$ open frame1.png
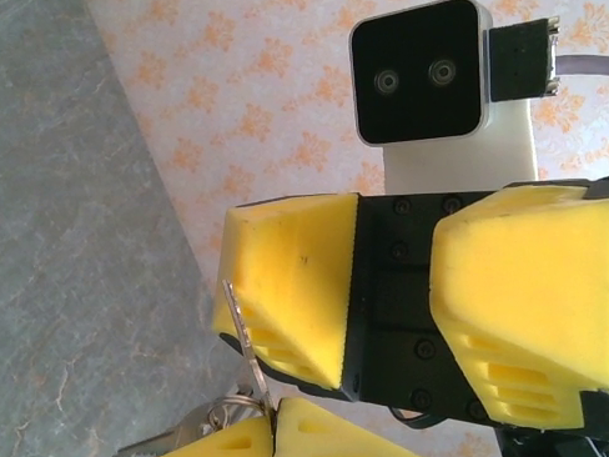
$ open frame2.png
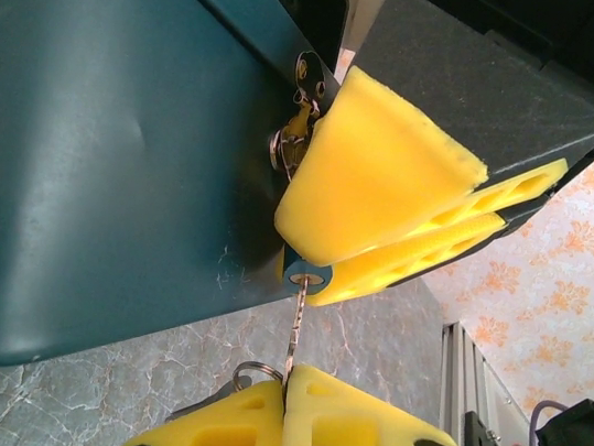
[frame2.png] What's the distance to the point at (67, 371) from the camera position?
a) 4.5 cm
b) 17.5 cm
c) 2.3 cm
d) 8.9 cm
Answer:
b
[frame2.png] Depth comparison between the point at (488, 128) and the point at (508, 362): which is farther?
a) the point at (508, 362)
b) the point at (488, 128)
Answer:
a
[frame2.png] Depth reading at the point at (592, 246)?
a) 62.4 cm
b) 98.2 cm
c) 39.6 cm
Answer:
a
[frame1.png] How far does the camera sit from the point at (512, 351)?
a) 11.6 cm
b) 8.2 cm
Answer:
b
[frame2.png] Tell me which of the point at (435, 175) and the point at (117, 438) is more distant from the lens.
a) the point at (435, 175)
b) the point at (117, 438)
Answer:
b
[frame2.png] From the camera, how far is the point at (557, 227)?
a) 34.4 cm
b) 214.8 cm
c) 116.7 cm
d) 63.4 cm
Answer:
d
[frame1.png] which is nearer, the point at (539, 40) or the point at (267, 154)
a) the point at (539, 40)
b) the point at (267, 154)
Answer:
a
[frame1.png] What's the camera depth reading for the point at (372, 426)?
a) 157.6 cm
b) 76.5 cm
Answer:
b
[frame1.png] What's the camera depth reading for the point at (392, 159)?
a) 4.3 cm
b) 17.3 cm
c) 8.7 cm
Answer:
b
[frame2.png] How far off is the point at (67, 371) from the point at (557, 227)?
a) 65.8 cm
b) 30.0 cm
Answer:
a
